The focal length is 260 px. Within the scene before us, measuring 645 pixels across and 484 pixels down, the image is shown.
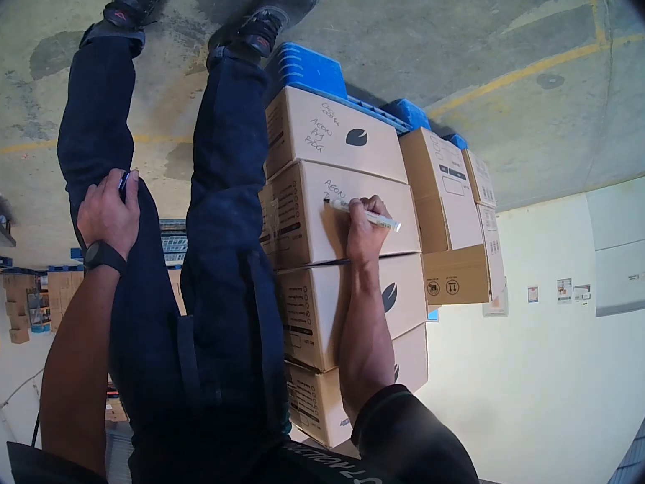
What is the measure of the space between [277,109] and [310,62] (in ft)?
0.527

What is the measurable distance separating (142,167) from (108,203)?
0.974 meters

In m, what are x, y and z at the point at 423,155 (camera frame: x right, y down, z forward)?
(0.298, -0.253, 0.685)

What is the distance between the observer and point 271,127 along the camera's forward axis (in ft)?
1.655

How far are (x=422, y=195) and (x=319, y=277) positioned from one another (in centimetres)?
44.3

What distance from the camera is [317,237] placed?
434 mm

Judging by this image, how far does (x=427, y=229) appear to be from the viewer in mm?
683

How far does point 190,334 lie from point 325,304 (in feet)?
0.719

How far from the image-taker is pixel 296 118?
0.459 m

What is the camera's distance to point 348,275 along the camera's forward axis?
1.474 ft

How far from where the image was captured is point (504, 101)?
0.725 metres

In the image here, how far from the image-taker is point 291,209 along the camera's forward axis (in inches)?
18.20

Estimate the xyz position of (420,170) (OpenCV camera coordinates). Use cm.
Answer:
(28.6, -20.7, 69.2)

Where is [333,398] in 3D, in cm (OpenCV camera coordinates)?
(2.1, 28.3, 40.7)

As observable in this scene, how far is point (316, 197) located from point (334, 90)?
299 mm

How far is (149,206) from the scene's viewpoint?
0.336m

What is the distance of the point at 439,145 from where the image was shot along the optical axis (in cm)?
73.9

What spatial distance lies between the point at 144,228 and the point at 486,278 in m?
1.072
